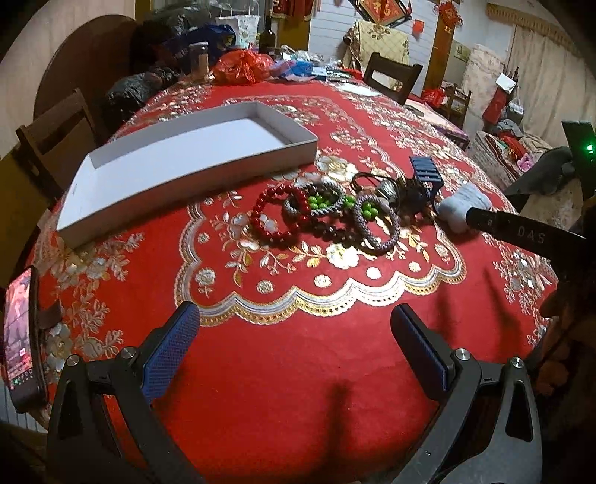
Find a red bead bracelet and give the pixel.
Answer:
(268,220)

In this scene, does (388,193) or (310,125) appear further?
(310,125)

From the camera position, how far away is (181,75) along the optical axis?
898mm

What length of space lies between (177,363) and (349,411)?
0.109 m

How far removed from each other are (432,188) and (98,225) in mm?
367

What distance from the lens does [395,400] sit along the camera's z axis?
0.120 meters

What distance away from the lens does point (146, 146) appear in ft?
1.020

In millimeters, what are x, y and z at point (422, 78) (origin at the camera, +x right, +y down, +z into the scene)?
(1867, -2408, 2316)

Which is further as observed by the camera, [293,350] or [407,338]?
[293,350]

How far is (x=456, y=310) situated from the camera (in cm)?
16.5

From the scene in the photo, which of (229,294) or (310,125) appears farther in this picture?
(310,125)

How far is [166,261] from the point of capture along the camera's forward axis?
180 millimetres

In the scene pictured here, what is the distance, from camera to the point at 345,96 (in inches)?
22.64

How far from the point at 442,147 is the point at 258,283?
19.46 inches

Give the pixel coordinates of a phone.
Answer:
(19, 339)

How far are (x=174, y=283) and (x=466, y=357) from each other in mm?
196

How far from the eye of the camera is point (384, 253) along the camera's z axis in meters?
0.202

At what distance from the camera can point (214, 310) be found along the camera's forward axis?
157mm

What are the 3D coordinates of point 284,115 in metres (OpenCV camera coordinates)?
(-0.016, -0.199, 0.320)

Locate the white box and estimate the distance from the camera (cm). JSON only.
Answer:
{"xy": [179, 160], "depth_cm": 28.1}
